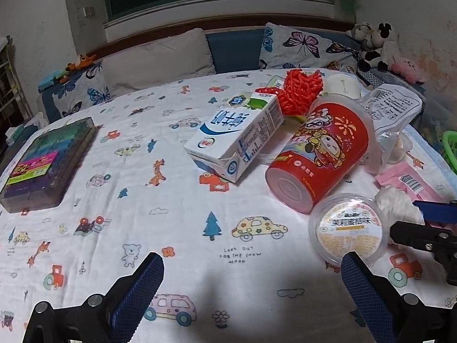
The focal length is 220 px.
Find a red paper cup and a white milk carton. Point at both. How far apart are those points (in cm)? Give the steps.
Red paper cup: at (335, 135), depth: about 19.1 cm
White milk carton: at (230, 140), depth: about 21.3 cm
Difference across the image: about 10.0 cm
Depth difference = 21.3 - 19.1 = 2.2 cm
Distance = sqrt(difference across the image^2 + depth difference^2) = sqrt(10.0^2 + 2.2^2) = 10.2 cm
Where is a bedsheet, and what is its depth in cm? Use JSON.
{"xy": [237, 314], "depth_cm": 15.4}
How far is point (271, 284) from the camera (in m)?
0.17
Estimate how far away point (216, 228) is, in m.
0.21
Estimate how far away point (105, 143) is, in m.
0.34
